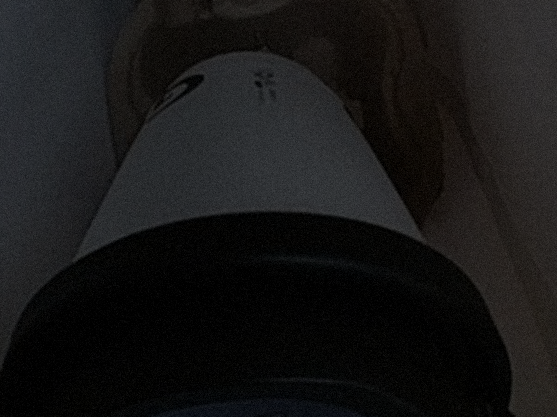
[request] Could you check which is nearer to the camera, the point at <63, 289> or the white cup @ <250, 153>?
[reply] point at <63, 289>
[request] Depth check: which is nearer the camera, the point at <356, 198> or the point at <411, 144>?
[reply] point at <356, 198>
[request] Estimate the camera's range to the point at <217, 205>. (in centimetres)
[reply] 9.8
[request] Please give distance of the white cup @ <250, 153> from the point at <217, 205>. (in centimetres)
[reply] 2.1
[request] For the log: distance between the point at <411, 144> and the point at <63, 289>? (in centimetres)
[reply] 16.2
